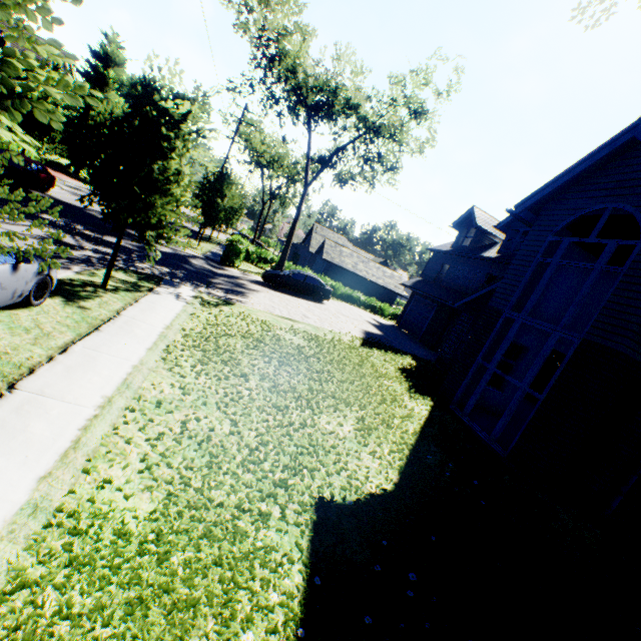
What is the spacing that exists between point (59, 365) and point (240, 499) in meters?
3.97

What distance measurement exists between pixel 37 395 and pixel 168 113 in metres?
7.26

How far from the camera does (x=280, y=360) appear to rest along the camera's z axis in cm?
994

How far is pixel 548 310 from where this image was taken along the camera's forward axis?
1179cm

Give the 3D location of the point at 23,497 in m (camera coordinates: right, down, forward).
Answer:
(-3.15, 1.87, 3.40)

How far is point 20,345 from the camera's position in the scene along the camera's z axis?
5.60m

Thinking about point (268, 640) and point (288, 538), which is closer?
point (268, 640)

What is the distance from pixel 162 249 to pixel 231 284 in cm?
503

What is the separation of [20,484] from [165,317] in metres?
6.45

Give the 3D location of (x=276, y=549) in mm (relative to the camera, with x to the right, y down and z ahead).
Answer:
(-554, 2912, 4078)

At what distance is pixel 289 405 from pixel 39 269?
18.3 feet

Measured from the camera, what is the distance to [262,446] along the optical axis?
235 inches

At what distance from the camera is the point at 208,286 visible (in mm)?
15648

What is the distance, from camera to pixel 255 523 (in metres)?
4.33

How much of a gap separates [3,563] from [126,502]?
1.17 meters

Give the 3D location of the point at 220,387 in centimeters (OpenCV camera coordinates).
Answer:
(-228, 153, 734)

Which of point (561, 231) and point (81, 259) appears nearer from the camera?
point (561, 231)

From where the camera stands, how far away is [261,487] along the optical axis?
16.5ft

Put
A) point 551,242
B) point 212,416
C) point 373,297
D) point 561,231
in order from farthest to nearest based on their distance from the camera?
point 373,297, point 561,231, point 551,242, point 212,416

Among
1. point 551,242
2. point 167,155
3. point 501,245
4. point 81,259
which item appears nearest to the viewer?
point 167,155

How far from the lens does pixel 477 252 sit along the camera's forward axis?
21.6 m

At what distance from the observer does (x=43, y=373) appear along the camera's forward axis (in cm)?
522

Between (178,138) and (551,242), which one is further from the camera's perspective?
(551,242)
